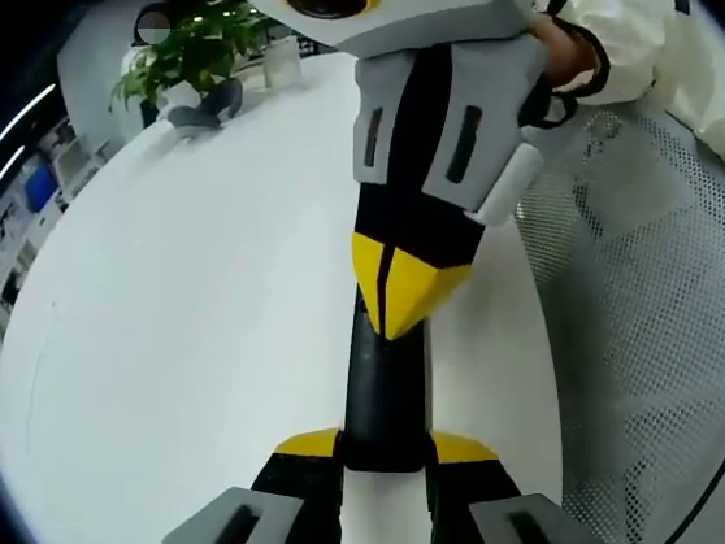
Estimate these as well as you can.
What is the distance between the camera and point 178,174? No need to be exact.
Approximately 33 cm.
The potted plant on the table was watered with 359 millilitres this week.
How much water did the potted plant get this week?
The potted plant got 359 millilitres of water this week.
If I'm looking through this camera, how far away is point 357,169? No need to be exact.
Estimated at 12 cm.
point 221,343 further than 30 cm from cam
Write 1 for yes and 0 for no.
0
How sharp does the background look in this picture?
Soft and somewhat blurry
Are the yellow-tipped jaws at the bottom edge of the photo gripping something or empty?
Gripping
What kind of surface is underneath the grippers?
They are above a smooth white table with a curved-looking edge.
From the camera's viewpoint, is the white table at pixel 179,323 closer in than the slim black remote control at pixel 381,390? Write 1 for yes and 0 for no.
0
